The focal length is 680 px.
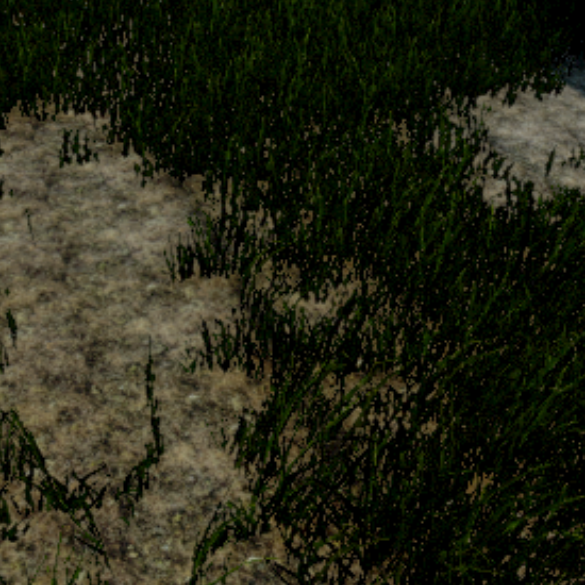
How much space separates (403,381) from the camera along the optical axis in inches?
152

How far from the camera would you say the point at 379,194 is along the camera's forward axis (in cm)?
449

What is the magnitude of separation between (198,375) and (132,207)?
71.5 inches

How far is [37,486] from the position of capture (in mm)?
2808

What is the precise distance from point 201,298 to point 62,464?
56.4 inches

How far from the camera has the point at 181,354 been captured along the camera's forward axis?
12.1 feet

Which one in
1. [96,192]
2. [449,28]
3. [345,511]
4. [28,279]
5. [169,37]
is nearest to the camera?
[345,511]

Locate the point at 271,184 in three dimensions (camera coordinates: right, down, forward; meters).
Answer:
(-0.17, -0.84, 5.43)

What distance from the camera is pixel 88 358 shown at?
12.3 ft

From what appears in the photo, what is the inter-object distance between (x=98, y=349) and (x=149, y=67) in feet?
11.5

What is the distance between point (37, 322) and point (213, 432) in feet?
4.34

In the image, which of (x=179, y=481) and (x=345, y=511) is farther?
(x=179, y=481)

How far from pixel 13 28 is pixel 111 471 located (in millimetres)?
5663

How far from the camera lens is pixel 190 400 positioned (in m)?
3.58

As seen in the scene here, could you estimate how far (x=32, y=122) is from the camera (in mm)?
5976

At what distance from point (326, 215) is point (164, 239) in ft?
3.84

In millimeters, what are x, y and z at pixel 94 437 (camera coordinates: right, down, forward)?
(-980, 725, 3326)

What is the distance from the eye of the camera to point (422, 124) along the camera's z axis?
6.07 meters

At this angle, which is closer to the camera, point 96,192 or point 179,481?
point 179,481

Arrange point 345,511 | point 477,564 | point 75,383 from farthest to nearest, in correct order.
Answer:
point 75,383 → point 345,511 → point 477,564

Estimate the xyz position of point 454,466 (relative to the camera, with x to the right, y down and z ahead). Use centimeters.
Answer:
(77, 84, 319)

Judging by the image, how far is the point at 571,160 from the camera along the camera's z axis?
628 centimetres
